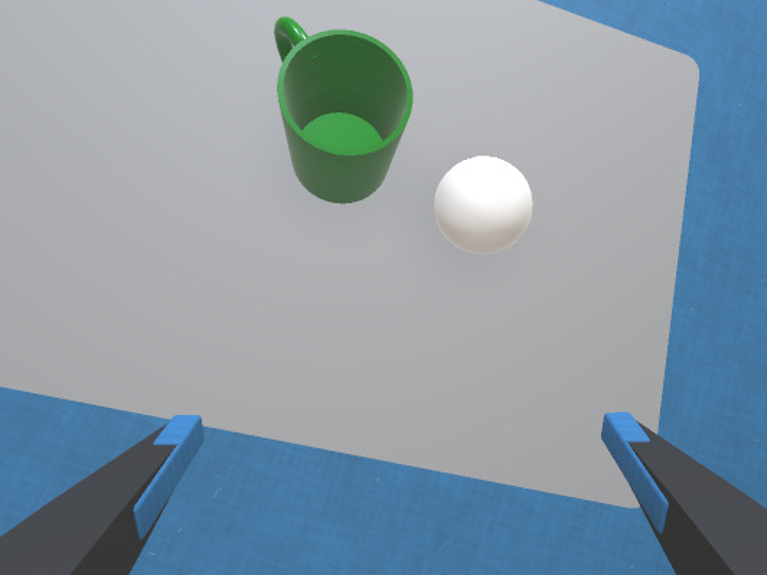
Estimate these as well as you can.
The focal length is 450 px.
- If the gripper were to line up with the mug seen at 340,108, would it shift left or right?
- Left.
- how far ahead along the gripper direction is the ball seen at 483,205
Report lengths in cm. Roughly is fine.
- 18 cm.
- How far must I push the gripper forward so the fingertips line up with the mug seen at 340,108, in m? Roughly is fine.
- 0.25 m.
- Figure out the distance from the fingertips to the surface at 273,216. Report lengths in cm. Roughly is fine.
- 24 cm.
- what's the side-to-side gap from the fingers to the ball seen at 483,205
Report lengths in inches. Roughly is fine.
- Right: 2 in.
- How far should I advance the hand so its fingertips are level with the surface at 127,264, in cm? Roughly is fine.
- 19 cm.
